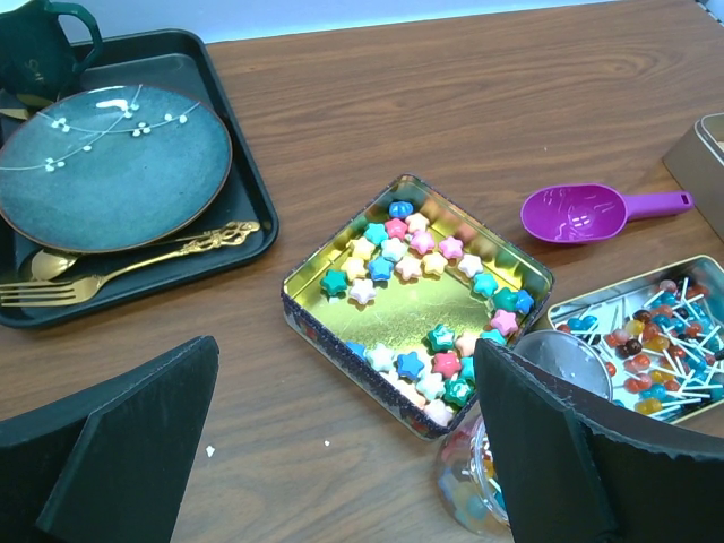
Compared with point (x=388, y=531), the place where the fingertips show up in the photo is higher.
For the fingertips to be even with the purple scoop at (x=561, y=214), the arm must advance 0.261 m.
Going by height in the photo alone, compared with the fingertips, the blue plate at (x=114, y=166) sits higher.
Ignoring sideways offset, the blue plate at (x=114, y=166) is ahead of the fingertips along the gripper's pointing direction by 0.292 m.
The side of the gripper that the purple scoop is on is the right.
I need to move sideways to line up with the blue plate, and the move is 0.244 m left.
